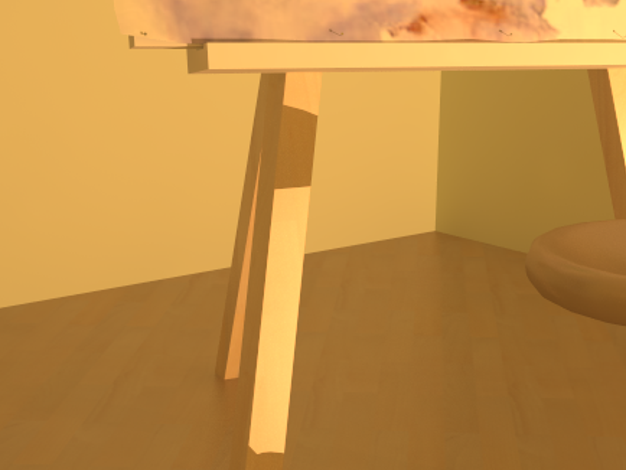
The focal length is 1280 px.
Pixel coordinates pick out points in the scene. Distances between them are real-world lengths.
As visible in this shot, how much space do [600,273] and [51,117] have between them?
6.86ft

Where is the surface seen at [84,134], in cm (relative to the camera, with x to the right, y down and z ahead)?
(-54, -24, 316)

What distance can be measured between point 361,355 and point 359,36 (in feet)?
4.26

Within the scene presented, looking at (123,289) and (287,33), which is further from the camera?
(123,289)

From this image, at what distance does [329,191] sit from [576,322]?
949 mm

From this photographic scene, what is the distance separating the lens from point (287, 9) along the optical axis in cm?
153

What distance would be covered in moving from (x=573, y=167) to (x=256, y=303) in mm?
2116

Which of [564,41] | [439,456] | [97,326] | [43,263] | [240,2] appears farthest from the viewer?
[43,263]

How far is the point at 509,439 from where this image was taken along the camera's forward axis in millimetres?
2284

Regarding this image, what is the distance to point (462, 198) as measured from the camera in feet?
12.8

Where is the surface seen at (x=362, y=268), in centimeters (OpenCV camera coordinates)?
(14, 9, 351)

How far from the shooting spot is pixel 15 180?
3.07 metres

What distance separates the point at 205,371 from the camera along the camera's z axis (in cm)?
265

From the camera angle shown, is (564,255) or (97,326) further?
(97,326)

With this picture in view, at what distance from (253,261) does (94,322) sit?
1441 mm

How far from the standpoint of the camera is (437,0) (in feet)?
5.30

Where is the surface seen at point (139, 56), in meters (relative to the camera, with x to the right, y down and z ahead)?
(-0.42, -0.44, 3.21)

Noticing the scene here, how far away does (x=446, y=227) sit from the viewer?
3.96 m

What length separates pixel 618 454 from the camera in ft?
7.25

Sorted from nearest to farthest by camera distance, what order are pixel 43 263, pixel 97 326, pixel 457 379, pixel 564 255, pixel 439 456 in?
pixel 564 255 < pixel 439 456 < pixel 457 379 < pixel 97 326 < pixel 43 263

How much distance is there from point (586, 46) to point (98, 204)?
1.77m

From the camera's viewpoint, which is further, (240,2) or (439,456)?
(439,456)

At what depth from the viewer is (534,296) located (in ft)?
10.6
